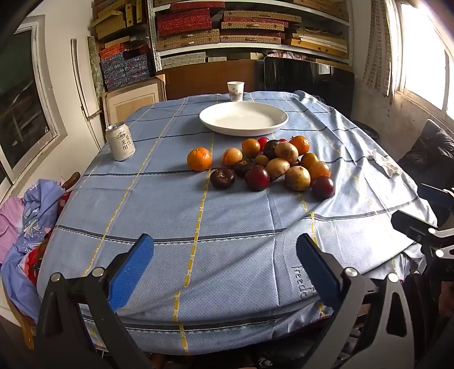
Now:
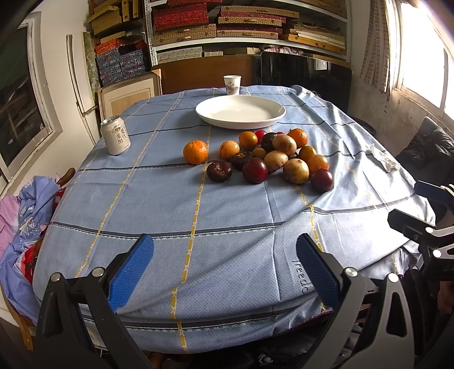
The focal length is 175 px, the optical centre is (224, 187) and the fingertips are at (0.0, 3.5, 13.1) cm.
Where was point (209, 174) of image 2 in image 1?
[212, 181]
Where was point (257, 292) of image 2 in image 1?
[256, 297]
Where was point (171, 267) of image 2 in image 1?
[173, 271]
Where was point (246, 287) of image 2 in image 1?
[246, 291]
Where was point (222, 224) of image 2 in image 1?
[223, 230]
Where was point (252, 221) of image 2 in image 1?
[253, 227]
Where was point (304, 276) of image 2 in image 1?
[303, 281]
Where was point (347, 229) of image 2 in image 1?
[346, 235]
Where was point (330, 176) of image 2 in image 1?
[331, 183]
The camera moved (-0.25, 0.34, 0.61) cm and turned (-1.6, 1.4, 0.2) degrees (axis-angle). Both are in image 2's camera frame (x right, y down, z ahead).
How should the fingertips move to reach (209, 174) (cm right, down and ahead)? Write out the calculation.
In image 1: (212, 181)
Lens distortion: small
With the camera's turn undone = (212, 181) rotated by (1.6, -1.4, -0.2) degrees = (208, 176)
Shift in y = 176 - 174 = 2 px, too small to triangulate
Depth by eye ≈ 28.6 cm
Right of the camera = (x - centre x) · depth / focal length = (209 - 224) · 28.6 / 175 = -2.5 cm
Down from the camera = (y - centre y) · depth / focal length = (174 - 187) · 28.6 / 175 = -2.1 cm
From the fingertips = (right, down, depth) - fingertips = (-2.5, -2.1, 28.6) - (0.0, 3.5, 13.1) = (-2.5, -5.6, 15.5) cm
Is that point where the fingertips would close? no
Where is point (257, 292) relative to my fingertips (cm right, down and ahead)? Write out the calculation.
In image 1: (256, 297)
Lens distortion: too large to triangulate
Depth by eye ≈ 13.9 cm
Right of the camera ≈ 3.1 cm
Down from the camera ≈ 9.8 cm
From the fingertips = (right, down, depth) - fingertips = (3.1, 9.8, 13.9) - (0.0, 3.5, 13.1) = (3.1, 6.3, 0.8) cm
Is that point where the fingertips would close? no
